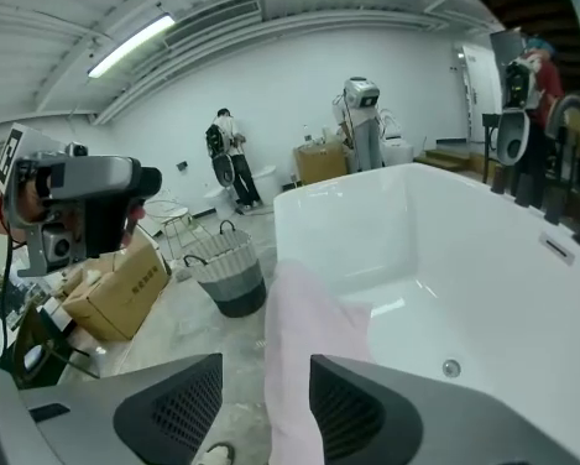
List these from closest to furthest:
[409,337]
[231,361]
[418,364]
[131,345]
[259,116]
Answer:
[418,364], [409,337], [231,361], [131,345], [259,116]

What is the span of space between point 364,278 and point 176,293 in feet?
4.633

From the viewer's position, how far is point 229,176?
253.3cm

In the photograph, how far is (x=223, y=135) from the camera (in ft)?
7.733

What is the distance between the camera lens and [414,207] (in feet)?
2.719

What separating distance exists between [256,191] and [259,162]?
0.666 metres

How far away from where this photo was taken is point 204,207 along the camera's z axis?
3407mm

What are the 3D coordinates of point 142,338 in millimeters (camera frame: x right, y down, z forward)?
(-1014, 708, 914)

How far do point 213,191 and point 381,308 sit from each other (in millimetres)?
2766

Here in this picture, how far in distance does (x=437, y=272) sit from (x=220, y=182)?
2.604 meters

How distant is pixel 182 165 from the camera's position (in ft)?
9.848

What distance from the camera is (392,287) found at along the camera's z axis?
0.801 metres

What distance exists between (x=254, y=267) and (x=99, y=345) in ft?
4.939

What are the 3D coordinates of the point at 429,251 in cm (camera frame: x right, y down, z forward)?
(62.4, 6.4, 74.8)

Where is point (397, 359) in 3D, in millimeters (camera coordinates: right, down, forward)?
(390, 418, 520)

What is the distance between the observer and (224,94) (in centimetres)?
267.0

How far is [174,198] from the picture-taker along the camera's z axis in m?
3.069

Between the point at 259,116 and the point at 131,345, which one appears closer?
the point at 131,345

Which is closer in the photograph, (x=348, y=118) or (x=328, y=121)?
(x=348, y=118)

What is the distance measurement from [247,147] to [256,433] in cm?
349.0

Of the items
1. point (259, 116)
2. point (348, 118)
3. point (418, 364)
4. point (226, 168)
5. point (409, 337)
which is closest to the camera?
point (418, 364)

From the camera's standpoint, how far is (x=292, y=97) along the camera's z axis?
2810 millimetres

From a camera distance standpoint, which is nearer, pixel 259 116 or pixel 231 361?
pixel 231 361
